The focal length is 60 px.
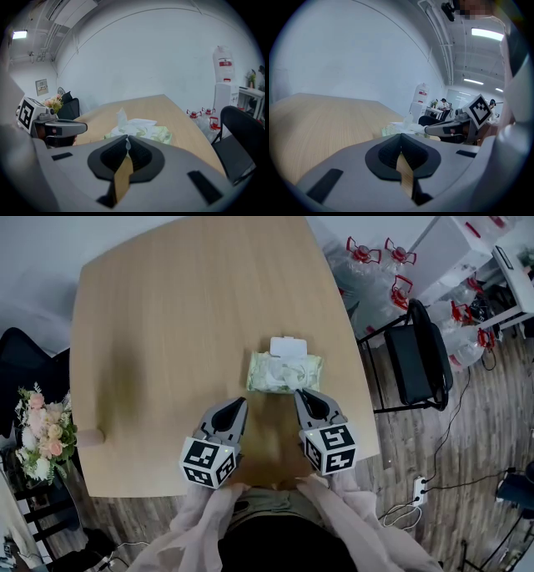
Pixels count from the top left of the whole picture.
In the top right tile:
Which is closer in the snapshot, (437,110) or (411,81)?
(411,81)

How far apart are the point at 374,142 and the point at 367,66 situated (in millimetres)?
839

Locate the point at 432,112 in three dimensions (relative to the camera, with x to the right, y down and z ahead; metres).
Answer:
(1.475, 0.365, 2.713)

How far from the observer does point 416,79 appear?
4.414ft

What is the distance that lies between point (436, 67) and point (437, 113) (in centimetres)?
184.3

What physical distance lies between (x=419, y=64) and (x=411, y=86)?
2.012ft

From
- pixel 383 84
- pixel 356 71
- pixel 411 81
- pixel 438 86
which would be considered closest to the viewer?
pixel 356 71

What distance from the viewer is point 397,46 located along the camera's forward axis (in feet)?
2.589

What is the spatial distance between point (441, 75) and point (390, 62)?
311.8cm

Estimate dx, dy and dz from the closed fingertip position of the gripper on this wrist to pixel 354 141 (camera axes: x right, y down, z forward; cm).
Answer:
(-15.3, 6.1, 4.2)

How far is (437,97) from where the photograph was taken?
3026 millimetres

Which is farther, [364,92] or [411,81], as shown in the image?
[411,81]

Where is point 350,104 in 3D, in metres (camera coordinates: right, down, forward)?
(-0.410, 0.000, 0.423)

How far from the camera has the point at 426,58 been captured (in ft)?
4.610

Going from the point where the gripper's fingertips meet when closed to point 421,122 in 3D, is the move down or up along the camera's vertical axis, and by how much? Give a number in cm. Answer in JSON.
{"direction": "down", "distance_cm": 17.9}

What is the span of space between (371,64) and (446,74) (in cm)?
441.6

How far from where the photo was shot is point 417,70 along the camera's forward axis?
1281mm

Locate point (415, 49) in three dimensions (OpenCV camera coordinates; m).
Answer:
(0.303, -1.178, 1.054)

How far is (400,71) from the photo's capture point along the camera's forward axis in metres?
0.986

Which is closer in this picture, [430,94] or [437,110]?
[437,110]

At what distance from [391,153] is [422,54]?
1.846 m

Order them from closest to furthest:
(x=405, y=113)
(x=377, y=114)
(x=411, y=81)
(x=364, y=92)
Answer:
(x=377, y=114) → (x=364, y=92) → (x=411, y=81) → (x=405, y=113)

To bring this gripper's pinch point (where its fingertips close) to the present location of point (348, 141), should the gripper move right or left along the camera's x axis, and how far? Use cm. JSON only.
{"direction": "left", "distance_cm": 16.7}

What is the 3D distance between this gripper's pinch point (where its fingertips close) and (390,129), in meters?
0.103

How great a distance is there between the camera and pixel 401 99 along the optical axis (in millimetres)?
1196

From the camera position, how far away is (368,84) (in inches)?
27.86

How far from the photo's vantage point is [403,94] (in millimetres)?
1199
